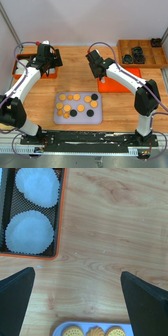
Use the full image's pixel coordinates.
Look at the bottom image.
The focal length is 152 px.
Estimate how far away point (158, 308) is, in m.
0.08
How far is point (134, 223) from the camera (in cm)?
35.7
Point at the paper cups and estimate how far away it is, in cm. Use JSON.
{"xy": [29, 232], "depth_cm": 28.9}
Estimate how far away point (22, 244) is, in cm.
28.7
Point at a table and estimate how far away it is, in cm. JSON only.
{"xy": [122, 213], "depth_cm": 35.2}
